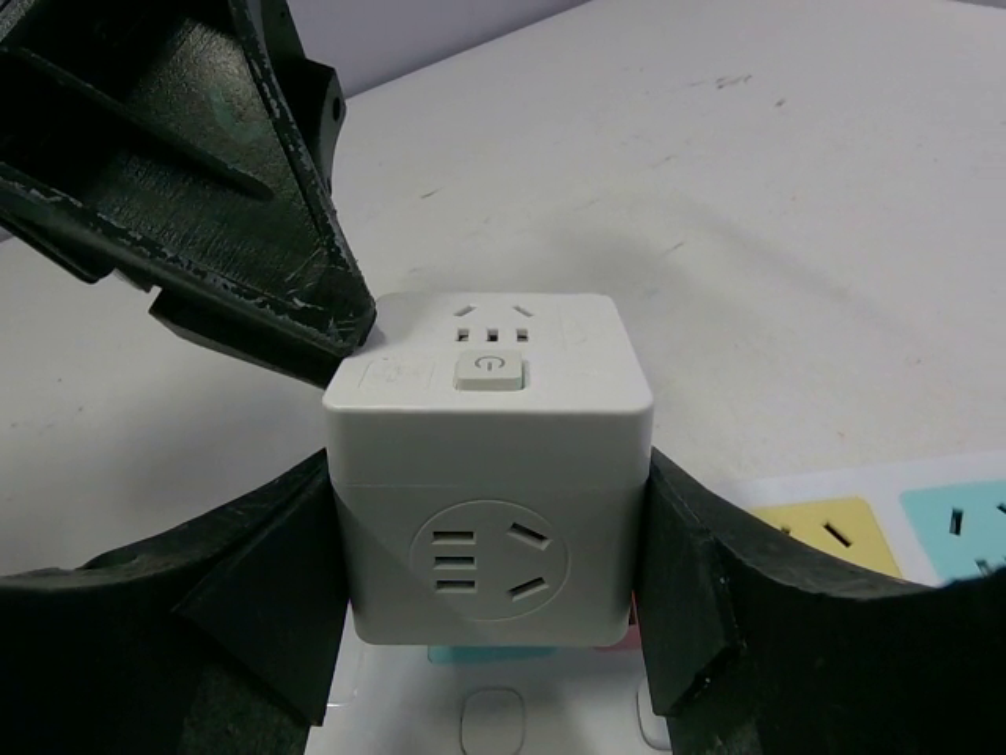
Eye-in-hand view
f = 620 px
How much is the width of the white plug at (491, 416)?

0.055 metres

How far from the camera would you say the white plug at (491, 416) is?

0.101 metres

